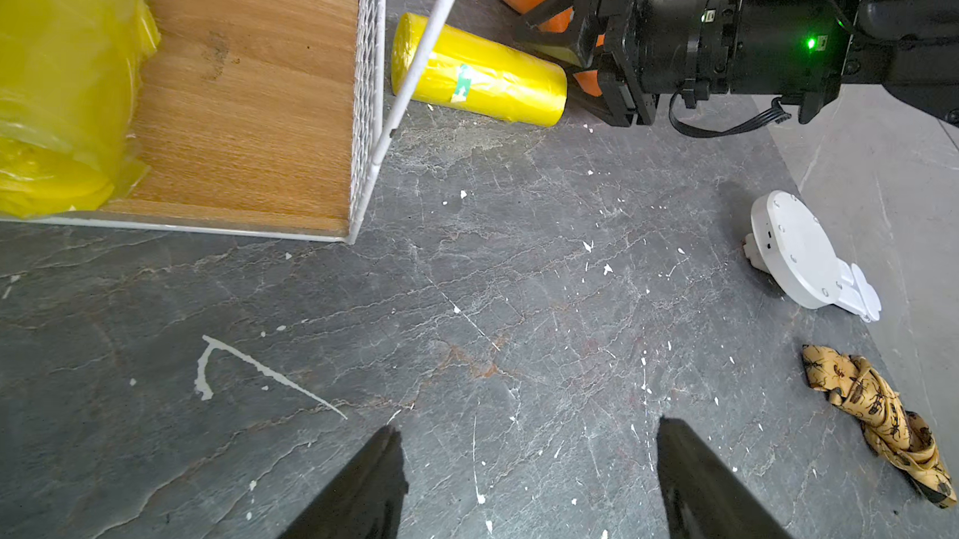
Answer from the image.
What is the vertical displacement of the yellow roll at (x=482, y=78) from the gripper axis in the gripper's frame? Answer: Up by 5.7 cm.
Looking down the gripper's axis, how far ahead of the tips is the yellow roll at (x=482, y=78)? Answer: 22.5 cm.
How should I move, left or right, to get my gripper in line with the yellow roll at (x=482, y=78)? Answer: Left.
